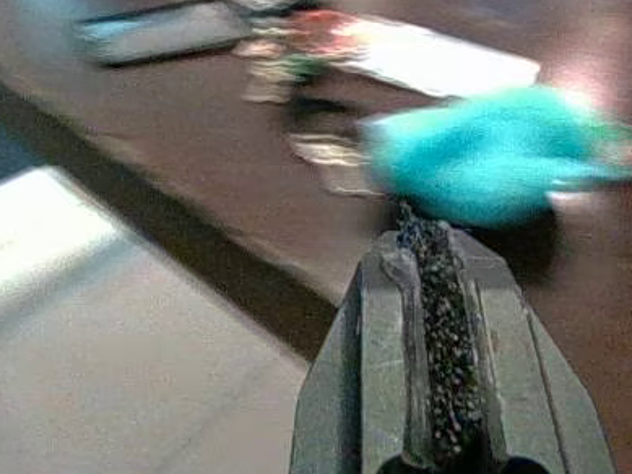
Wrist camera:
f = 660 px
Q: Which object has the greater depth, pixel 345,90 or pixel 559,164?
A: pixel 345,90
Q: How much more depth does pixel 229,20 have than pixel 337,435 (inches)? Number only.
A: 12.2
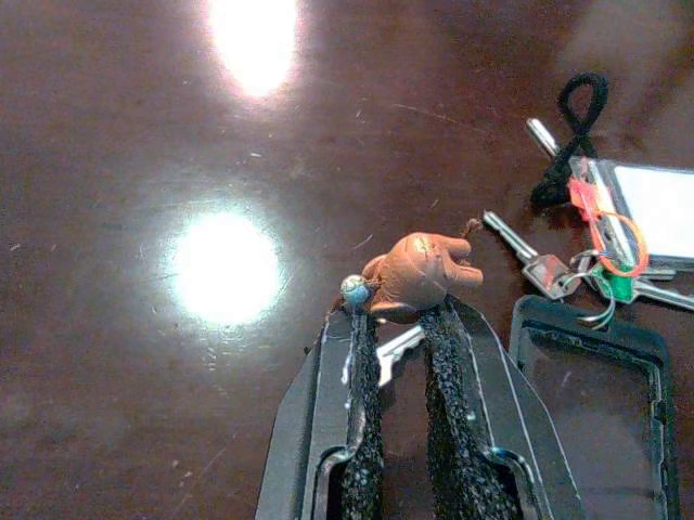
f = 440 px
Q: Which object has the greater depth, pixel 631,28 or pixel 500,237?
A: pixel 631,28
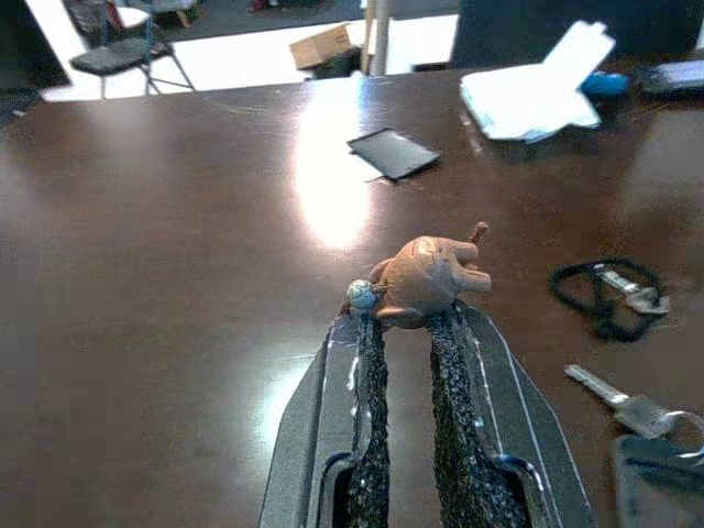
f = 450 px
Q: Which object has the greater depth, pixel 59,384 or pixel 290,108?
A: pixel 290,108
